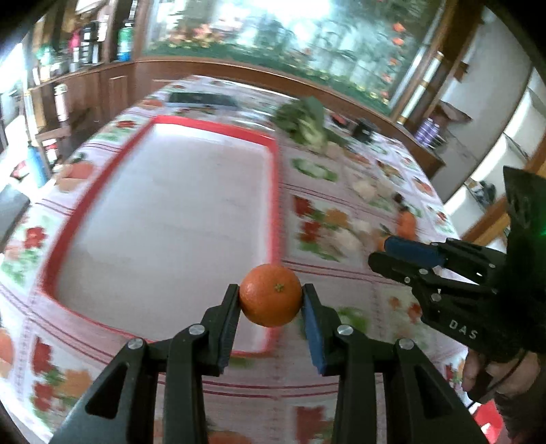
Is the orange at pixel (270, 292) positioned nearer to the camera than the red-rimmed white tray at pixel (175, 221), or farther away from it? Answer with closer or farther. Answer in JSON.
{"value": "closer"}

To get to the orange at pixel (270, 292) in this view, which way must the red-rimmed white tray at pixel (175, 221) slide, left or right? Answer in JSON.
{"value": "right"}

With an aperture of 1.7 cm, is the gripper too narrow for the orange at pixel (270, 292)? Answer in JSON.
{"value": true}

